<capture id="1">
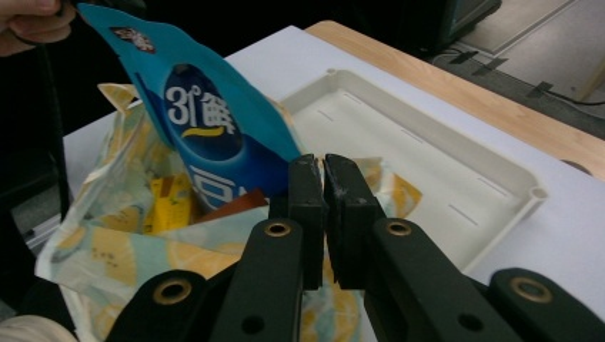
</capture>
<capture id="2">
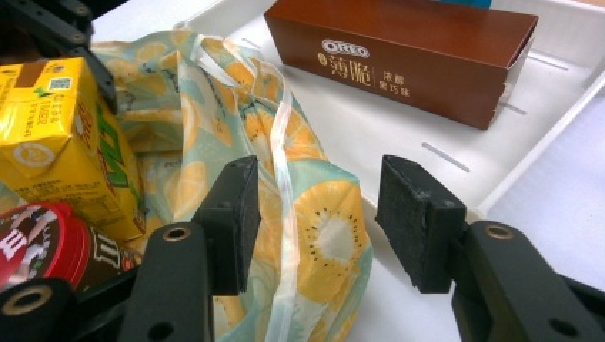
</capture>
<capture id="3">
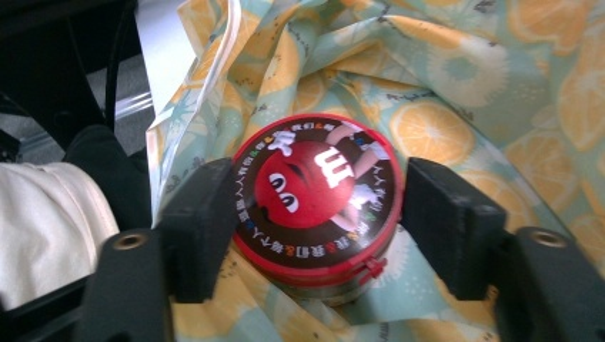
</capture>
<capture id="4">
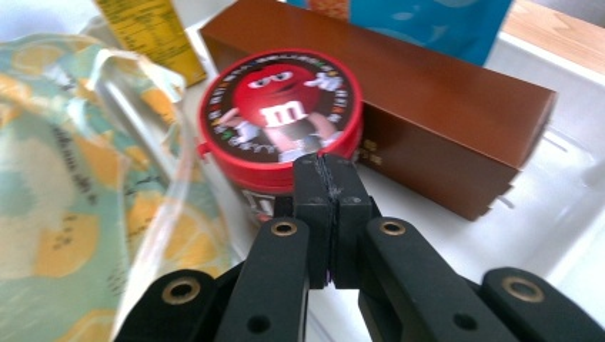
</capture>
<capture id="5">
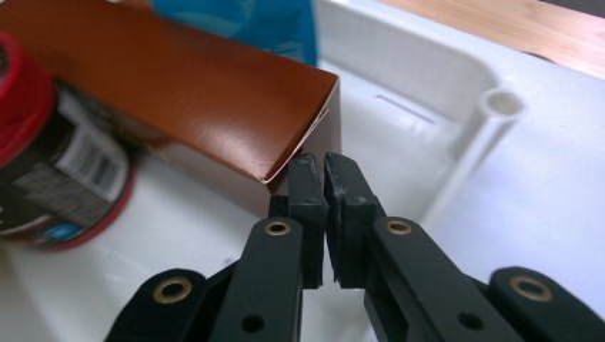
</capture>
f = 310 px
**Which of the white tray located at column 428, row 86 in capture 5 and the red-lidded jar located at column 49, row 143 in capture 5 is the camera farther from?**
white tray

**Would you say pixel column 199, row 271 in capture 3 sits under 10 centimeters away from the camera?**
yes

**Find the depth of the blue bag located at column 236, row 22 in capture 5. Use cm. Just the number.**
13.6

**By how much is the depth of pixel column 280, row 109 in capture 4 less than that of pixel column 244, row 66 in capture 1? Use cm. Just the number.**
47.0

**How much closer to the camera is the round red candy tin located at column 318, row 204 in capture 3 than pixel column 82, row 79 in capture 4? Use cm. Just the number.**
9.1

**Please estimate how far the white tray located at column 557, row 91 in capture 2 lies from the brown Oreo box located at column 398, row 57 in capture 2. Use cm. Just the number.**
11.7

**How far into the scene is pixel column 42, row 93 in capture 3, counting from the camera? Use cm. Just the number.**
34.4

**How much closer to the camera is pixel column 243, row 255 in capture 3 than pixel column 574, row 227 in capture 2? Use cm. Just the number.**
7.1

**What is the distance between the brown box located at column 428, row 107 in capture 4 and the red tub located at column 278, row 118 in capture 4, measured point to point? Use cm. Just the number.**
6.8

